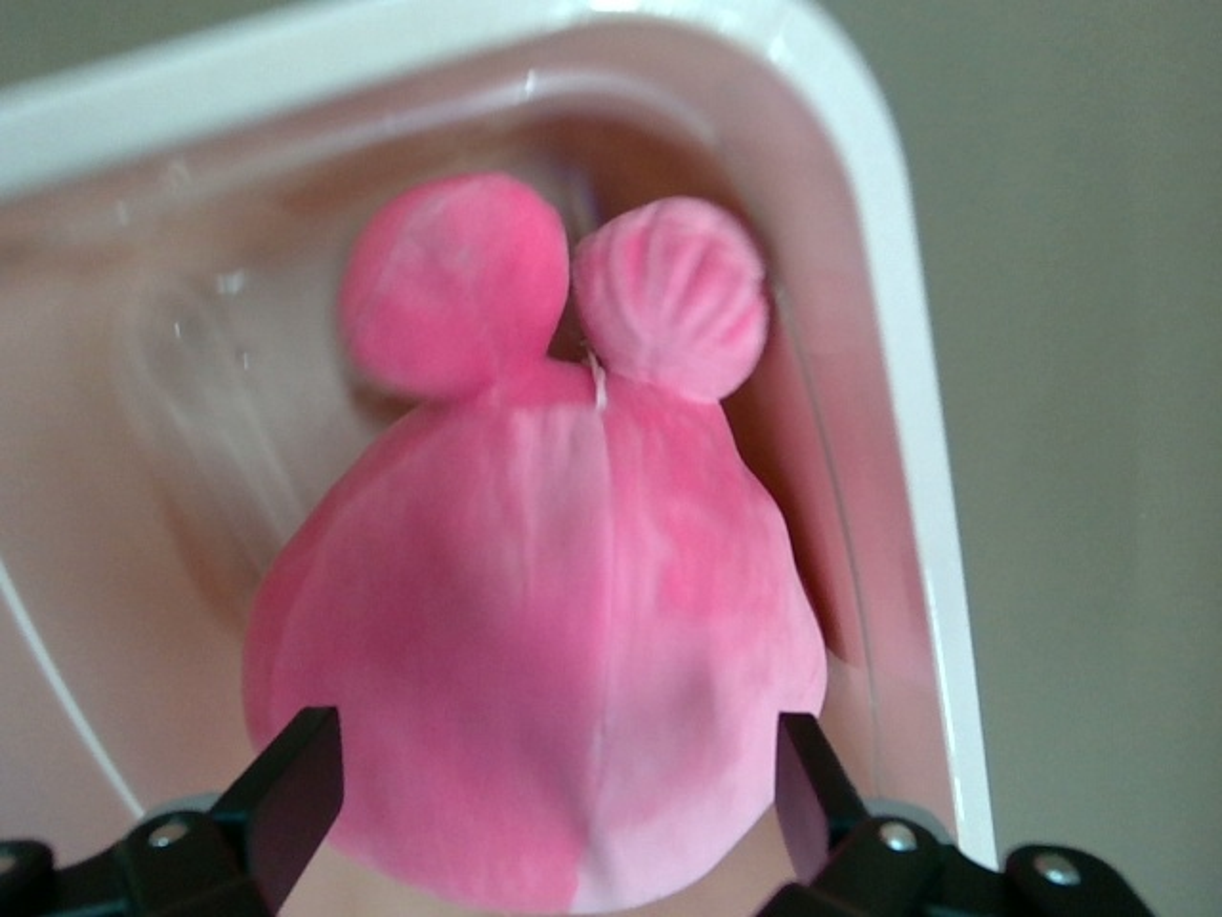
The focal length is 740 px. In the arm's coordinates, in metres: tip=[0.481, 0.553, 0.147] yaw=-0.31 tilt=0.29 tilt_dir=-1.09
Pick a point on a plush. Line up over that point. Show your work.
Plush: at (545, 606)
Going straight down, the gripper lands at: (558, 694)
Gap right in the image ~ -0.001 m
Gap up in the image ~ 0.021 m
Image right, in the arm's axes = (cos(yaw), sin(yaw)) = (cos(-0.31), sin(-0.31)) = (0.952, -0.305)
Image up, in the arm's axes = (-sin(yaw), cos(yaw)) = (0.305, 0.952)
Move = gap right * image right + gap up * image up = -0.001 * (0.952, -0.305) + 0.021 * (0.305, 0.952) = (0.005, 0.020) m
New position = tip + move = (0.481, 0.553) + (0.005, 0.020) = (0.486, 0.573) m
Length of the move = sqrt(0.005**2 + 0.020**2) = 0.021 m
Lined up to begin with (within 0.02 m)? 0.021 >= 0.02, so no
